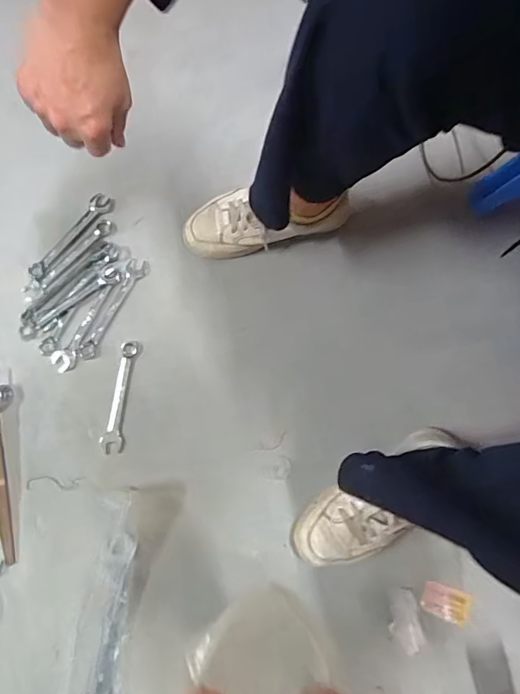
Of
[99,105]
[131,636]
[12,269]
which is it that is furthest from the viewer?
[12,269]

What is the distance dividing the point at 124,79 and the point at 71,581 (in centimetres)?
57.5

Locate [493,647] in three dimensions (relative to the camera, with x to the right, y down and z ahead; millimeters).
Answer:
(280, 359, 609)

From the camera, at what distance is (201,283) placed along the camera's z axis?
65.1cm

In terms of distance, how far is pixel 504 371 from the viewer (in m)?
0.62

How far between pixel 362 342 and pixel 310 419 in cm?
12.8

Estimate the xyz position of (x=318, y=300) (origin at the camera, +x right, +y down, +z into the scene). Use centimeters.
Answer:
(8.3, -6.8, 66.1)

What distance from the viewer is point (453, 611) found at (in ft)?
2.02

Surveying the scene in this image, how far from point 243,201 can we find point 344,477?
36.5 cm

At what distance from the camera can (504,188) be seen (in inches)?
24.60

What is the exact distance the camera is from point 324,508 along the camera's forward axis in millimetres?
588

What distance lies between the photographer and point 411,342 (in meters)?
0.65

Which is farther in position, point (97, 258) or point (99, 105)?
point (97, 258)

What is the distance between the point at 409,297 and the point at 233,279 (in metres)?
0.25

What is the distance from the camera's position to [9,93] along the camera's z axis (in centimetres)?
71.1

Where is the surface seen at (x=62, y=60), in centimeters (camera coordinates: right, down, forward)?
(-13.7, -20.0, 30.3)

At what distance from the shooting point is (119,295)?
63.7 cm

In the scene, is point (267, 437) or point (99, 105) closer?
point (99, 105)

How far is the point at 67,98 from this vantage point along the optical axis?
0.32m

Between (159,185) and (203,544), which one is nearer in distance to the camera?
(203,544)

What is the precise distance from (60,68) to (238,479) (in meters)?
0.50

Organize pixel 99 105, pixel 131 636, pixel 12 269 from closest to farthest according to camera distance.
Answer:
pixel 99 105 → pixel 131 636 → pixel 12 269

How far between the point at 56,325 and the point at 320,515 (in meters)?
0.42
